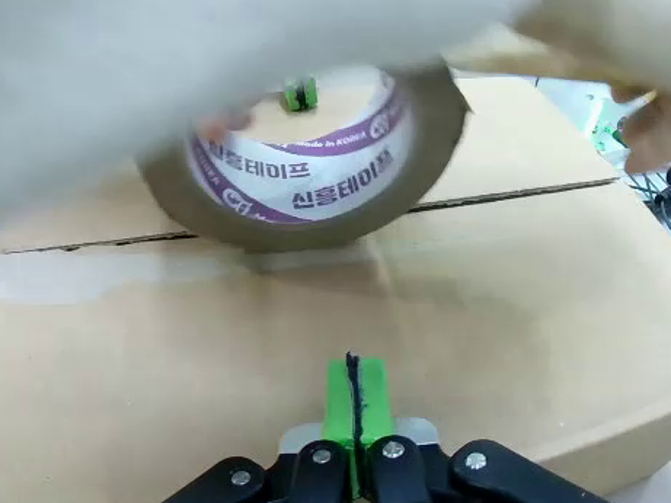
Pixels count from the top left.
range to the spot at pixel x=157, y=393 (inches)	6.1
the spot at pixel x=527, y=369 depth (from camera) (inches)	6.5
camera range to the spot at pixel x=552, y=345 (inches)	6.8
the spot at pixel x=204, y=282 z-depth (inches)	7.4
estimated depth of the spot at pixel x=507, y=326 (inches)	7.0
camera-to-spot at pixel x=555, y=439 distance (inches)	5.9
